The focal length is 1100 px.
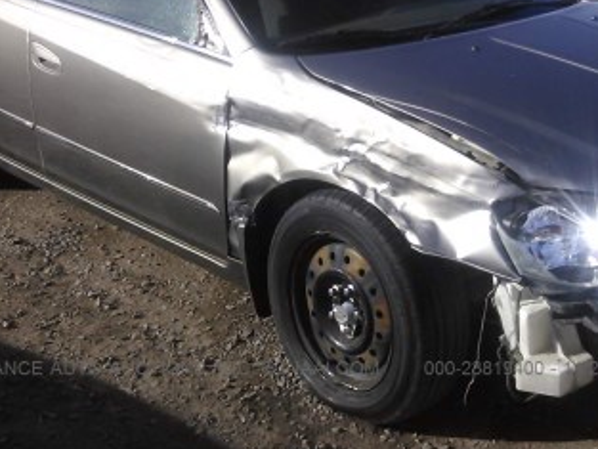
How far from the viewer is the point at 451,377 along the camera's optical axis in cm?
322

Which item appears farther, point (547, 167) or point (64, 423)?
point (64, 423)

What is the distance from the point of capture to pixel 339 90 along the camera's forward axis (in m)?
3.37

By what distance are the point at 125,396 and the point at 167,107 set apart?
3.23 ft

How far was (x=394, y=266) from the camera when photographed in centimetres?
311

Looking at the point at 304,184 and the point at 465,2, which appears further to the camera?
the point at 465,2

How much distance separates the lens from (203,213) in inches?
151

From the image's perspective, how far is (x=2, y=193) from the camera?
224 inches

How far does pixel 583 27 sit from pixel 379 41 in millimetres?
813

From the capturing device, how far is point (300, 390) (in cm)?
373

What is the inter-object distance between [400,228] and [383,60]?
697mm

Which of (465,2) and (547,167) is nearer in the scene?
(547,167)

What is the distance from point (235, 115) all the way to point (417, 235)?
860mm

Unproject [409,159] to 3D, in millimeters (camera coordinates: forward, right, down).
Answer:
(3110, 315, -184)

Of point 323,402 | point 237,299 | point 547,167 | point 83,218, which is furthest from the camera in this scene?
point 83,218

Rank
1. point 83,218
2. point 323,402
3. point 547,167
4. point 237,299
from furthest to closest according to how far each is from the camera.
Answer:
point 83,218 → point 237,299 → point 323,402 → point 547,167

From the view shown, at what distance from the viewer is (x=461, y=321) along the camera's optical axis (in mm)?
3135

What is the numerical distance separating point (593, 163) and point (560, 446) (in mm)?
916

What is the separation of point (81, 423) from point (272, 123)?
113cm

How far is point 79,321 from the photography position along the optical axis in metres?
4.32

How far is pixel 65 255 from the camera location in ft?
16.2

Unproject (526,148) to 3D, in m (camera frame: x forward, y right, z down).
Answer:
(3.02, 0.63, -0.21)

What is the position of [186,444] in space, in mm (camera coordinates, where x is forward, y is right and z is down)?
(3489, -340, 670)
